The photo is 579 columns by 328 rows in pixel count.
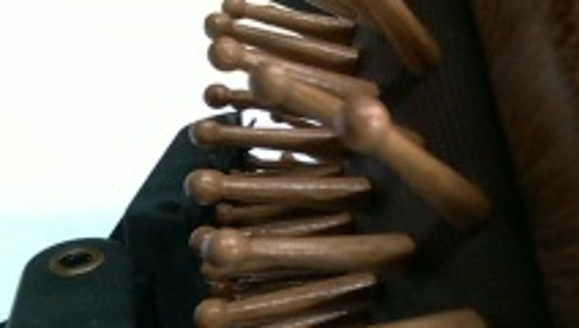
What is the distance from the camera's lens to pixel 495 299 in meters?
0.06

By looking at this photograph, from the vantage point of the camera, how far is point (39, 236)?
0.712 feet

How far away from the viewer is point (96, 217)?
0.763 feet

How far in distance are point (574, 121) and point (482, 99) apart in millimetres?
17

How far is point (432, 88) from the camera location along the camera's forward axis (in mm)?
73

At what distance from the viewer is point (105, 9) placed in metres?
0.31

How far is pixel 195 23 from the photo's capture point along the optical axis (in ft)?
1.14

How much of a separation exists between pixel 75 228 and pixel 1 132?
0.04m

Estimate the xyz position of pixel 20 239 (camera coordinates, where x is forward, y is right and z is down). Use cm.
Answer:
(21.3, -9.3, 2.6)

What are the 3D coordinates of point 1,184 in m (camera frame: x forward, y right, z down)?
(0.218, -0.101, 0.007)

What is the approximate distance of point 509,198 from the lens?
0.199 feet

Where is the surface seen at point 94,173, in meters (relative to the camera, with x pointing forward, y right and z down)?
(0.241, -0.076, 0.004)

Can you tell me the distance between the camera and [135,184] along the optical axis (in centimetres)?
24.9

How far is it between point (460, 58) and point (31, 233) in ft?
0.61

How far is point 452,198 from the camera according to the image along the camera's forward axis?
6.3cm
